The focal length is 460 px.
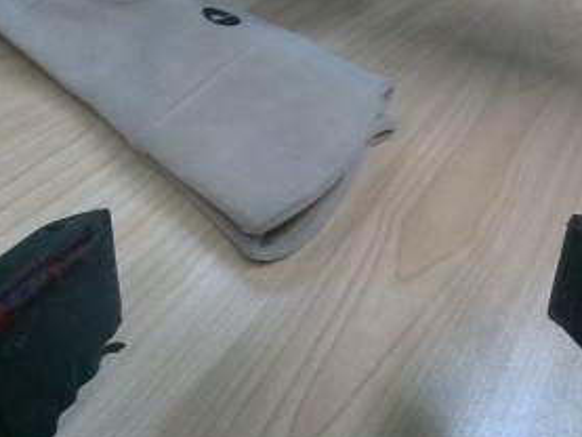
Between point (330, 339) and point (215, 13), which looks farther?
point (215, 13)

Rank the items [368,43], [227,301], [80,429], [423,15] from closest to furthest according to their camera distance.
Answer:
[80,429], [227,301], [368,43], [423,15]

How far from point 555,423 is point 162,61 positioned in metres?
0.17

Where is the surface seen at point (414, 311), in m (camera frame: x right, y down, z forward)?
(0.037, 0.028, 0.134)

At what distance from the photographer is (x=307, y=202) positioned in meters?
0.14

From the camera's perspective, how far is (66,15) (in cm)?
18.6

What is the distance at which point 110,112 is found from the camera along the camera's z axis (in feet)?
0.55

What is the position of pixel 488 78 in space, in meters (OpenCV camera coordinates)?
(0.094, -0.066, 0.215)

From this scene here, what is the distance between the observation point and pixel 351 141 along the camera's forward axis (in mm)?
151

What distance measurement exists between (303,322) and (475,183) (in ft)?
0.29

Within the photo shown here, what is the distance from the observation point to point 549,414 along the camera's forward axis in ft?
0.39

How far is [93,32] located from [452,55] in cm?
16.6

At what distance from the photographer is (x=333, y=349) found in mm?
125

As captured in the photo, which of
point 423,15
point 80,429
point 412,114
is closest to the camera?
point 80,429

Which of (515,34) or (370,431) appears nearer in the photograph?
(370,431)

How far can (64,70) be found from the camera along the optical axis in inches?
7.11

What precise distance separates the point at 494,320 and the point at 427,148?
0.07 m

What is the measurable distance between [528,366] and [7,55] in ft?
0.78

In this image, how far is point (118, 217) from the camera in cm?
14.9

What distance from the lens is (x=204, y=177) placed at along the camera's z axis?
144mm

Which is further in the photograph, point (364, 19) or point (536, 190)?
point (364, 19)

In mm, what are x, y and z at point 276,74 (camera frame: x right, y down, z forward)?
(-5, -51, 160)

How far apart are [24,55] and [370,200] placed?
0.554ft
